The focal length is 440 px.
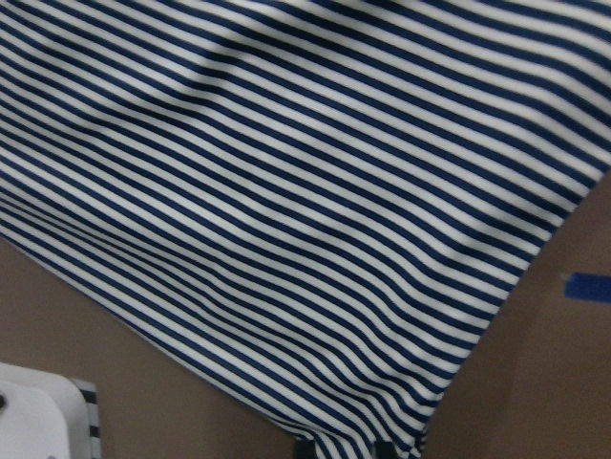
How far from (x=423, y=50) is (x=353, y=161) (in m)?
0.049

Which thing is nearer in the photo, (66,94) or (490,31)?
(490,31)

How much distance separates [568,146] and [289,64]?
0.366 feet

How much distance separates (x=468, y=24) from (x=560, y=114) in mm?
45

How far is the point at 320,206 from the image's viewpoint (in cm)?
18.9

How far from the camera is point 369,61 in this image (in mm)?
177

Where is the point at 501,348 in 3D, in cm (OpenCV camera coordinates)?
(8.0, 4.9, 18.0)

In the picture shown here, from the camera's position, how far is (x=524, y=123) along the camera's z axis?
154 millimetres

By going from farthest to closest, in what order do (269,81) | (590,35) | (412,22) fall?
(269,81) → (412,22) → (590,35)

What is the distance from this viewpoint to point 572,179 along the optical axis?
0.510ft

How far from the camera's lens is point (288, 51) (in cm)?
18.5

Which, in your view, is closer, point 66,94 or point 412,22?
point 412,22

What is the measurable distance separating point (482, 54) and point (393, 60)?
33 millimetres

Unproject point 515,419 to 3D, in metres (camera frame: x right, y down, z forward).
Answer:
(0.086, 0.079, 0.183)

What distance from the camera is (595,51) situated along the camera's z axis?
14.5 centimetres

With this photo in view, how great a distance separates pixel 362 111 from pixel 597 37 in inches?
3.24

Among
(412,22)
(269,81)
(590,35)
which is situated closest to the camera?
(590,35)

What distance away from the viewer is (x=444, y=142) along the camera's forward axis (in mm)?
169

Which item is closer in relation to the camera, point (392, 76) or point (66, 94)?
point (392, 76)

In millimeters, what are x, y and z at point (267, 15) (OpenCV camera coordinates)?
(-16, -87, 181)

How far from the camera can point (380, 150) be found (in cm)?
17.9

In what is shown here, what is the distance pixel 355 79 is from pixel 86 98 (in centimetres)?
12.6

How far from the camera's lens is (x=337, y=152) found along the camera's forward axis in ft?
0.606
